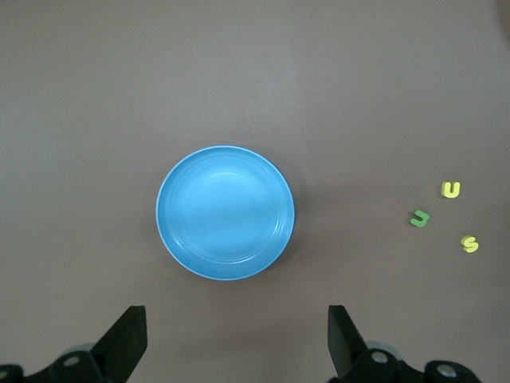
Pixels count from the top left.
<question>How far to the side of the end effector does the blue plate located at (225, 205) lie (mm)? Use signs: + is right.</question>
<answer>-37</answer>
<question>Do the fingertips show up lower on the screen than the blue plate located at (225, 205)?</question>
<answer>yes</answer>
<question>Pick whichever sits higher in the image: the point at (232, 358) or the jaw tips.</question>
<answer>the jaw tips</answer>
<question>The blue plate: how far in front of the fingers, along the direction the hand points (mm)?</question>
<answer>299</answer>
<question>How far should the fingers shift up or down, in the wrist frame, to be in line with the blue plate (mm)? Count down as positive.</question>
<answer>-21</answer>
